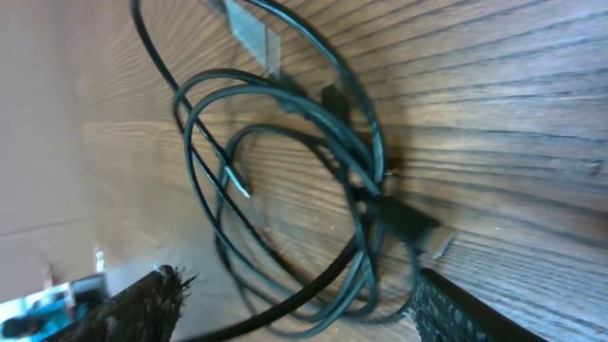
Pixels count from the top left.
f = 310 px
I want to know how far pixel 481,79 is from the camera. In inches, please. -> 4.5 in
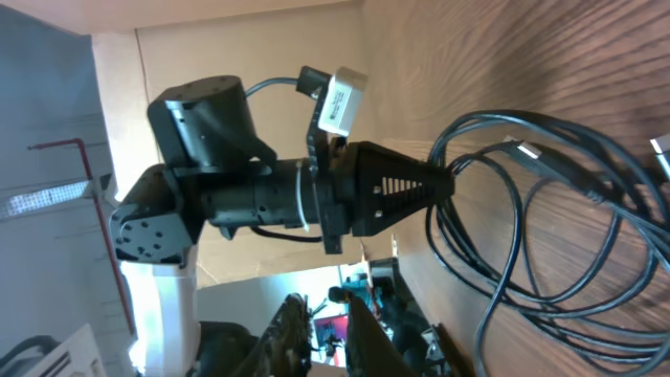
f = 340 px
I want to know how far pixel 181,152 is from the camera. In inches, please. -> 9.8 in
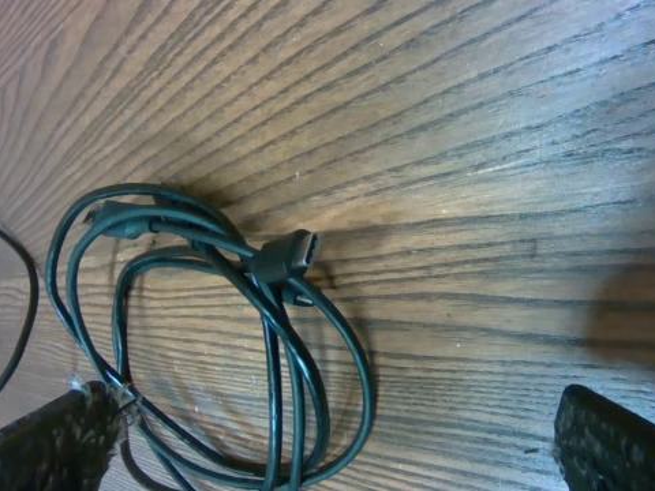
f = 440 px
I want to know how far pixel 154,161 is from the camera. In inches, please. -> 8.0 in
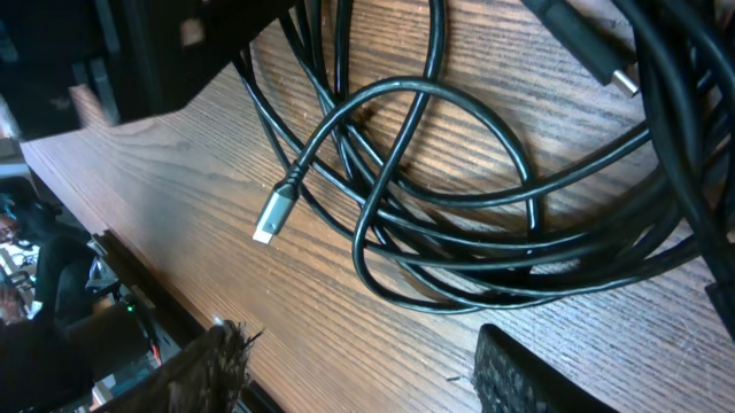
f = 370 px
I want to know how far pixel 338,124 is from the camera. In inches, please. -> 6.0 in
